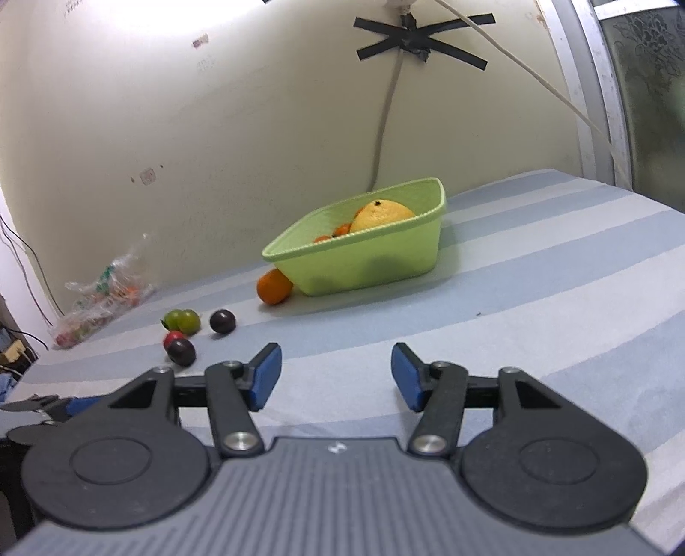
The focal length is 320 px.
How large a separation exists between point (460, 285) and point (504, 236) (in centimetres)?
8.9

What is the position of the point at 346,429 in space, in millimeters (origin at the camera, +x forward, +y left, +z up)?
(148, -6, -79)

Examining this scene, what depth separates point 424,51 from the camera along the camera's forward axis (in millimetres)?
375

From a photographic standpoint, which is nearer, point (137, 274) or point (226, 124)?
point (226, 124)

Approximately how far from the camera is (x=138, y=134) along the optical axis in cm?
46.3

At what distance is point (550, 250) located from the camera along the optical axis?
0.216m

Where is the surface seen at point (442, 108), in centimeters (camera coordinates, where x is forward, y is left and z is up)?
(41.7, -16.4, 25.0)

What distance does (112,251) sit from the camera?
0.570 metres

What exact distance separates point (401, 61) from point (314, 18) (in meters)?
0.150

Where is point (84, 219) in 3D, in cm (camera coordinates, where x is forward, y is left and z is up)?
(54.2, 55.7, 12.0)

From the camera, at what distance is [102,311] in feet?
1.673

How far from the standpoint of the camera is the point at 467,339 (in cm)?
17.3

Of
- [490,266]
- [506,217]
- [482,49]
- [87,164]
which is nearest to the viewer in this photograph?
[490,266]

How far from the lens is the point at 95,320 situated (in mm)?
501

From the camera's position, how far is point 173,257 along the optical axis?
1.849 ft

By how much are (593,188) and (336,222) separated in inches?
13.62

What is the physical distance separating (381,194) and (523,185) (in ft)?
0.698

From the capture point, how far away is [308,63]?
40.4 centimetres

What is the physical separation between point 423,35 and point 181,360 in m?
0.520

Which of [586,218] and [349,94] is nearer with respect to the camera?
[586,218]

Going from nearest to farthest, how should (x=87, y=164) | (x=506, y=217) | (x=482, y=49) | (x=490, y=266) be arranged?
(x=490, y=266), (x=506, y=217), (x=482, y=49), (x=87, y=164)

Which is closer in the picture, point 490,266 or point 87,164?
point 490,266

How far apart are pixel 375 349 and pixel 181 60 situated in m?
0.537
